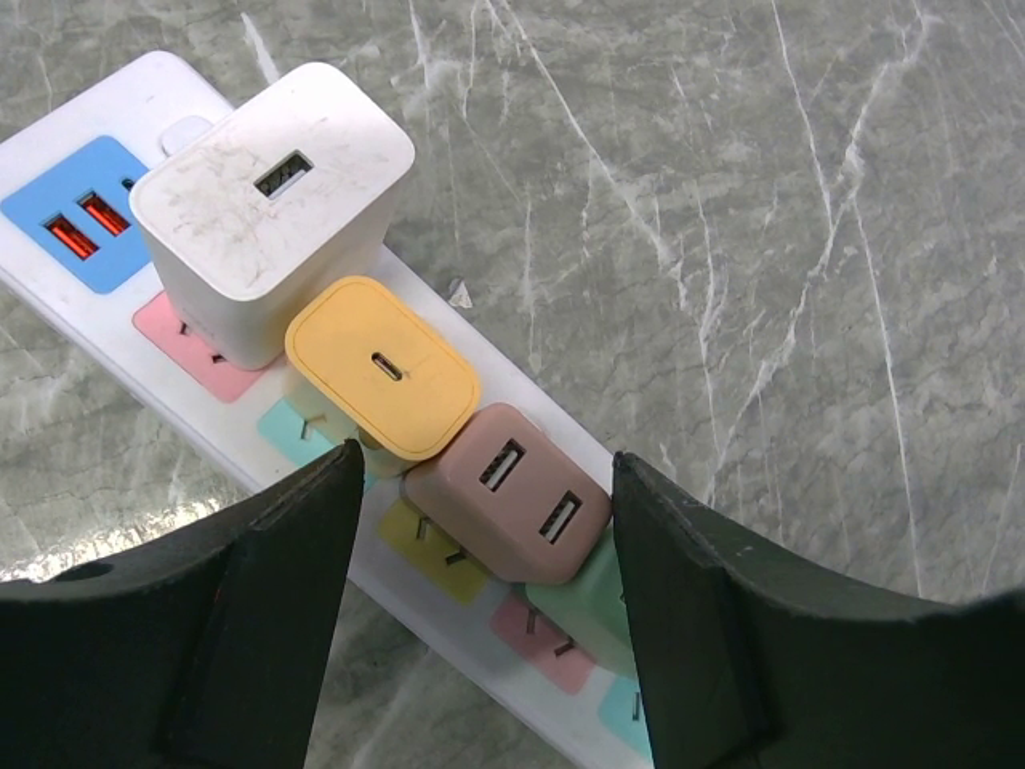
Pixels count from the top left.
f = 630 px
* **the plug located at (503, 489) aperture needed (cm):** 4
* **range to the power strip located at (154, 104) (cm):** 17
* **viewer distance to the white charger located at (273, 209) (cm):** 12
